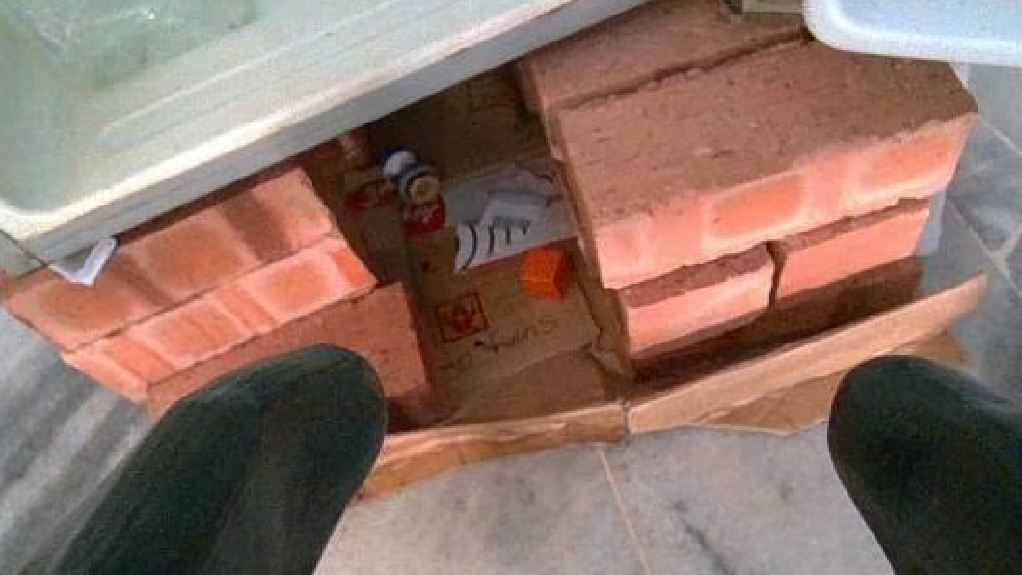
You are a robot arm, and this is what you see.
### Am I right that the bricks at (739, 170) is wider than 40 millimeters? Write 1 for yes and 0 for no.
1

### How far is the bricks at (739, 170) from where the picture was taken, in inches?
15.4

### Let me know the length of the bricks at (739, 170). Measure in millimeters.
200

